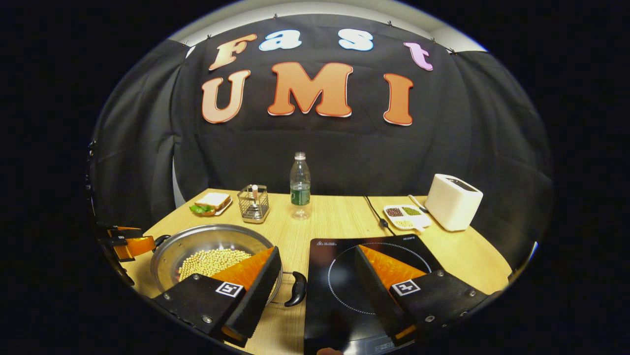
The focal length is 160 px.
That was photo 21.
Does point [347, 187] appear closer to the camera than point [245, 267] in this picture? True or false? false
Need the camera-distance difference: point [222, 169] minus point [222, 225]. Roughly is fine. 34 cm
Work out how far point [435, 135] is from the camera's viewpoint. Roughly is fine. 59 cm
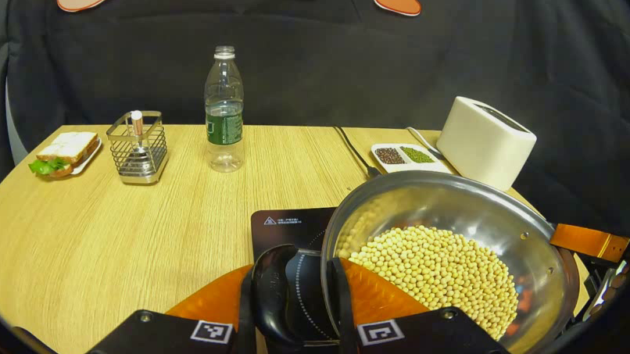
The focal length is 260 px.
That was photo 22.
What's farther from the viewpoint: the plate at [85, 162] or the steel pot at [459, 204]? the plate
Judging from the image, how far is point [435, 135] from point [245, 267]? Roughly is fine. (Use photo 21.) 90 cm
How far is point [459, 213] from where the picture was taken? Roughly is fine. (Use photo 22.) 26 cm
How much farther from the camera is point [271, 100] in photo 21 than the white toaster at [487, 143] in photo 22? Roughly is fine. 16 cm
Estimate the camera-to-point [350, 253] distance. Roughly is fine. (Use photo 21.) 27 cm
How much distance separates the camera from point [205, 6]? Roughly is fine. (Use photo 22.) 41 cm
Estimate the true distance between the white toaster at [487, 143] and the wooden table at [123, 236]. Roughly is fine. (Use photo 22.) 62 cm
